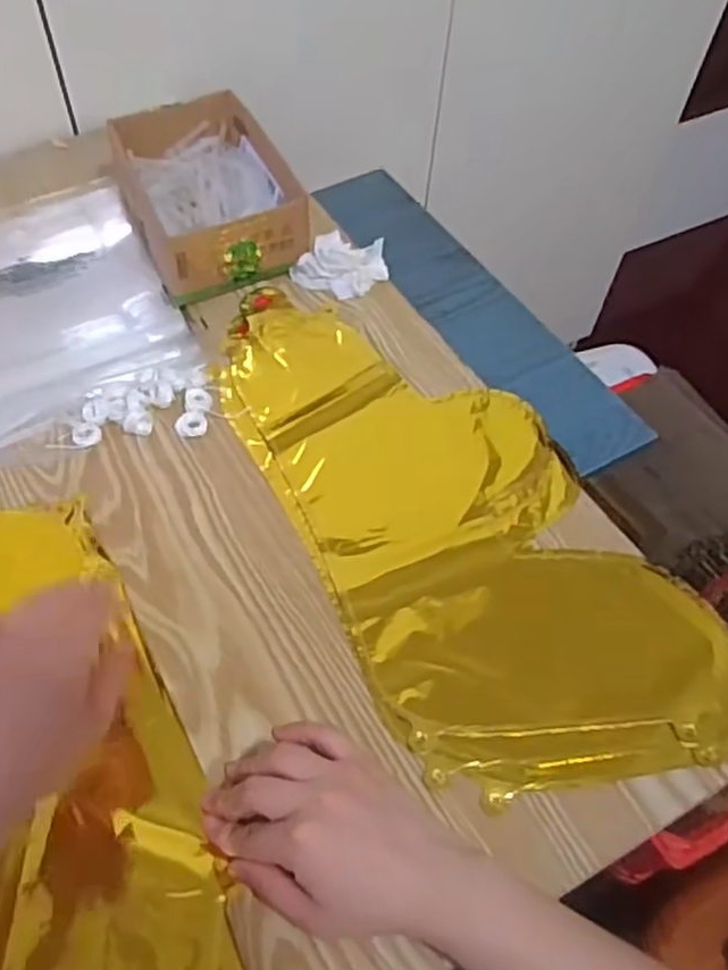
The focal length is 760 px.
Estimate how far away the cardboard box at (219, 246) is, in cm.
68.6
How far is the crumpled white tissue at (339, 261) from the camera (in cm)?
64.8
